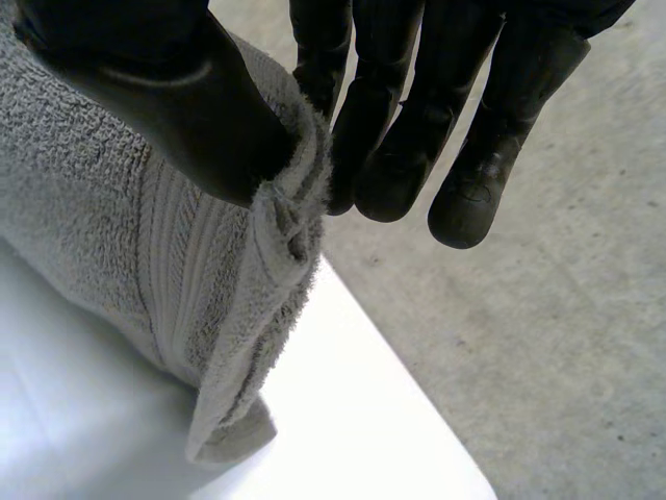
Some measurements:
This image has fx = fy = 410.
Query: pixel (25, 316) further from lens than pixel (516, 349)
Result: No.
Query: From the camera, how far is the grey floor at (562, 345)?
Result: Approximately 62.0 cm.
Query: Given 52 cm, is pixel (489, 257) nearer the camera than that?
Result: No.
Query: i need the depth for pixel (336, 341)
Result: Approximately 60.9 cm.
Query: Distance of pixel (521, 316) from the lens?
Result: Approximately 64.2 cm.
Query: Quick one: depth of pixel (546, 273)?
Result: Approximately 62.3 cm.
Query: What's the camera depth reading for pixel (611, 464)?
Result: Approximately 60.3 cm.
